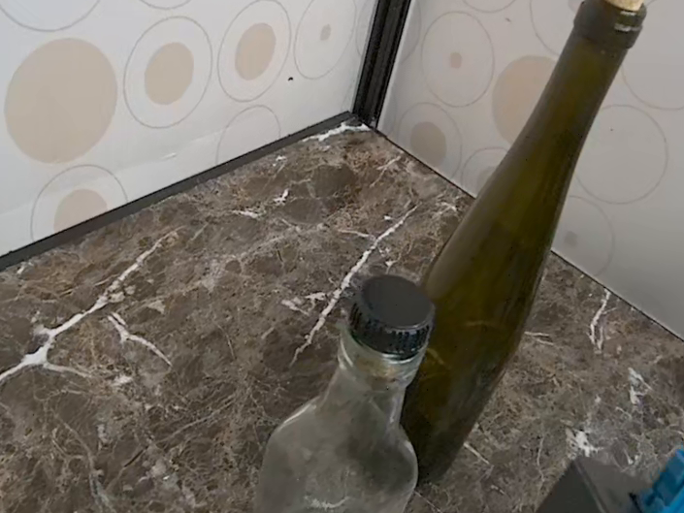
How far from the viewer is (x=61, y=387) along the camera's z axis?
0.478 m

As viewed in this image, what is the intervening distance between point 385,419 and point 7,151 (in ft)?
1.486

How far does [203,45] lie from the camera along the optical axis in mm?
663

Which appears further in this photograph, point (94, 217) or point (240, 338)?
point (94, 217)

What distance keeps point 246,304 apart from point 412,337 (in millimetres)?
383

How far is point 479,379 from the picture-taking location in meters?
0.413

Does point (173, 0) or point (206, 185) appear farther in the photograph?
point (206, 185)

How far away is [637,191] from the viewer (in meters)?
0.733

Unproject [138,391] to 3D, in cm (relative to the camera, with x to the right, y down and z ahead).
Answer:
(-15.6, 9.9, 49.1)

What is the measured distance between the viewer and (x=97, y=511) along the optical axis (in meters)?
0.416

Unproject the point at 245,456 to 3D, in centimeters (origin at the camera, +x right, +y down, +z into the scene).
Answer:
(-7.1, 14.0, 46.9)

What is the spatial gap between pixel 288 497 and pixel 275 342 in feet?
0.952

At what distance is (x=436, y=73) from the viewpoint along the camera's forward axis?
33.46 inches

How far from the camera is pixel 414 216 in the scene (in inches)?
28.81

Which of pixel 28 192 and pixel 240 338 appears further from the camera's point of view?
pixel 28 192

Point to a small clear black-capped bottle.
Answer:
(326, 510)

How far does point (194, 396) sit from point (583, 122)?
1.088 ft

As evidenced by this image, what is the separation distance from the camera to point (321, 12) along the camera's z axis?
77.0 centimetres
